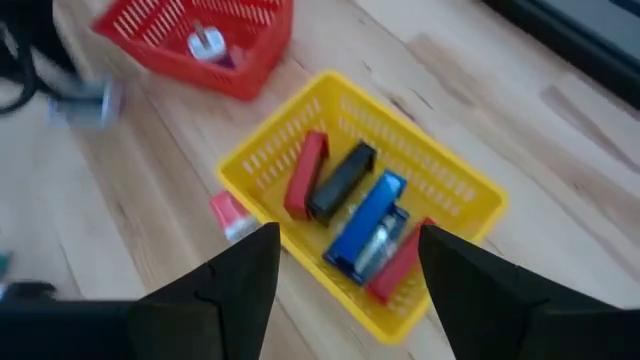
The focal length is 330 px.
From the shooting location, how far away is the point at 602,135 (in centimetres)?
26.6

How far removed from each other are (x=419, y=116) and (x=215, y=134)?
0.18m

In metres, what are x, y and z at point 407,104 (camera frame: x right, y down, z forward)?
(0.078, -0.069, 0.291)

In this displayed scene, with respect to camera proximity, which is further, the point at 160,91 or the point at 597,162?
the point at 160,91

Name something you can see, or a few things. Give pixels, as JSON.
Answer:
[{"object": "yellow mesh basket", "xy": [470, 190]}]

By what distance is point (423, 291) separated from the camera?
183 mm

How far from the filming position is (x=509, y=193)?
25.3cm

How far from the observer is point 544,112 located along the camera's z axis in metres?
0.28

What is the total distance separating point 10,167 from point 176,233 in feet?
0.60

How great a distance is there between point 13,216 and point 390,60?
0.36m

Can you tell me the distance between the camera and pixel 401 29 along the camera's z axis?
324 millimetres

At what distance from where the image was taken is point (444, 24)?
32.3 cm

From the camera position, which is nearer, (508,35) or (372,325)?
(372,325)

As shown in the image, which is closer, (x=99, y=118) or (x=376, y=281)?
(x=376, y=281)

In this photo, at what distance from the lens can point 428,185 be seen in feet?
0.79

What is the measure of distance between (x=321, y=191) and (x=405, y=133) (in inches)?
2.76

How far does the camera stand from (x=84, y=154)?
0.30m

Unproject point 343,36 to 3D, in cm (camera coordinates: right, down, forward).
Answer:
(2.3, -14.7, 32.7)
